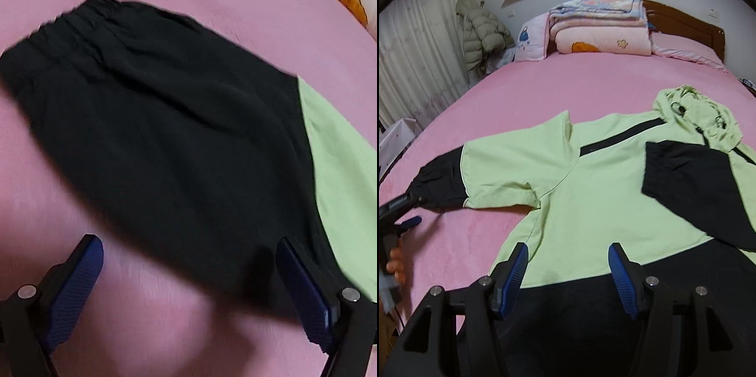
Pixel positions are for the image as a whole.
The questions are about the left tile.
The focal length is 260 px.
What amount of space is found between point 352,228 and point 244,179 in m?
0.098

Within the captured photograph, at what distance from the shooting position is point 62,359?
7.7cm

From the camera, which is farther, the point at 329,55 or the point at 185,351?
the point at 329,55

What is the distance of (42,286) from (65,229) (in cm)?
3.3

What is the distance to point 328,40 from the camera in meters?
0.380

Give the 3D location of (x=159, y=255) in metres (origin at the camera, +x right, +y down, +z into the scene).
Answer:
(-0.012, 0.029, 0.111)

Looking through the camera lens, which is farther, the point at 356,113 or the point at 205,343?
the point at 356,113

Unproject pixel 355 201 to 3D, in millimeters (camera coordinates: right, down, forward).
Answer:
(130, 12, 177)

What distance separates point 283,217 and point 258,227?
2.1 cm

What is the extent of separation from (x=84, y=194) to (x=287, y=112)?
0.148 m

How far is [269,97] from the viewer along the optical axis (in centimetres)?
17.5

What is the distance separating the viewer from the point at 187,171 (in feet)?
0.414

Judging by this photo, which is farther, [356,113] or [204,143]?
[356,113]

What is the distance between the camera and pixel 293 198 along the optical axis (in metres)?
0.147

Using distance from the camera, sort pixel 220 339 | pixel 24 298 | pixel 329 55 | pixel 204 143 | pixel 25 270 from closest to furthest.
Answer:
pixel 24 298 → pixel 25 270 → pixel 220 339 → pixel 204 143 → pixel 329 55

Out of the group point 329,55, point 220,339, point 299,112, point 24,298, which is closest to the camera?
point 24,298

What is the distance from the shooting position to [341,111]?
0.263 meters

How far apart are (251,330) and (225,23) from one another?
25.3 cm

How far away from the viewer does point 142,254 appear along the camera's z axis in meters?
0.108

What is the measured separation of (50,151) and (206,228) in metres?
0.078

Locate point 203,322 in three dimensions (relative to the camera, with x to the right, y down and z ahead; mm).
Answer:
(7, 60, 107)

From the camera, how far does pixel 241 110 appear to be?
0.509 ft

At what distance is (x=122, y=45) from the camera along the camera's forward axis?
0.446 feet
